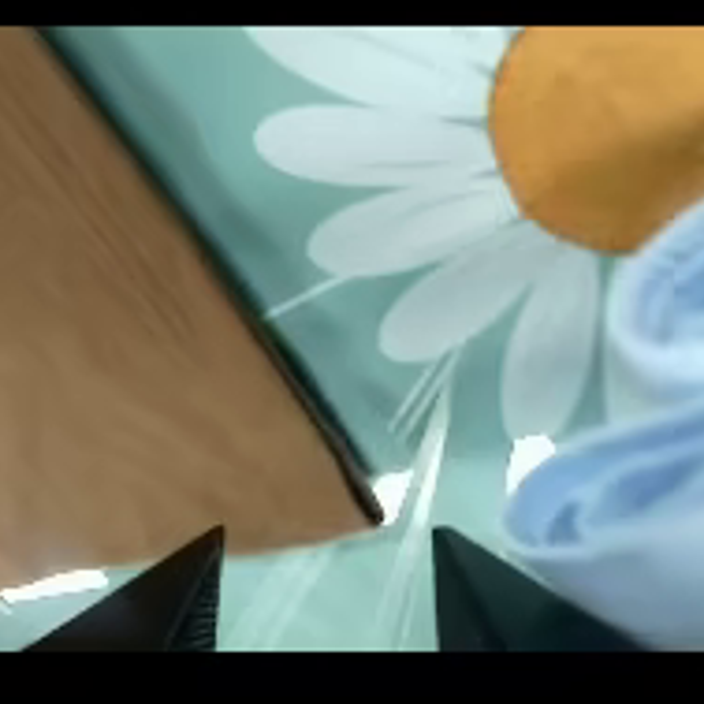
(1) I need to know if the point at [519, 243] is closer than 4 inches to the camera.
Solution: no
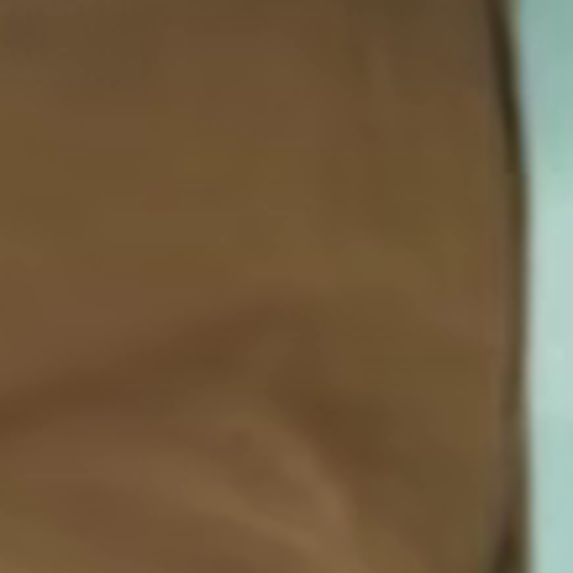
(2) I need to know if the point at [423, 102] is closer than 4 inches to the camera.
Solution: no
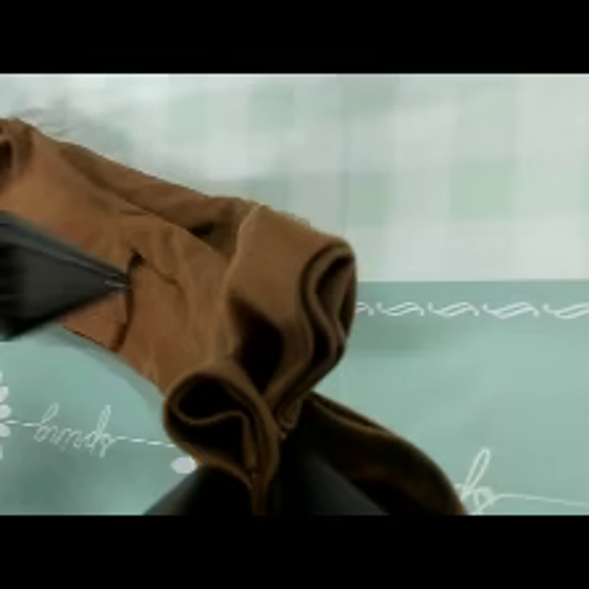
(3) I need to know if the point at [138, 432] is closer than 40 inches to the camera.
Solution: yes
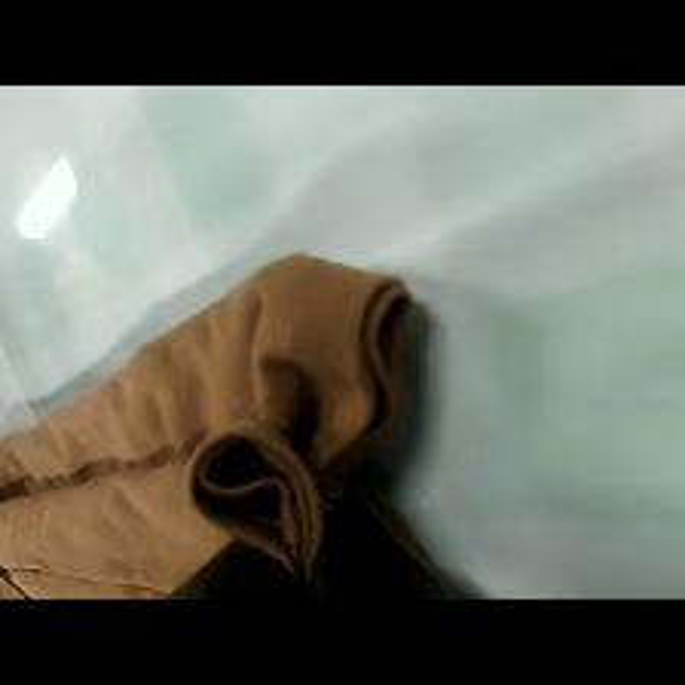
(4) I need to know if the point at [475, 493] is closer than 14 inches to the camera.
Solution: yes
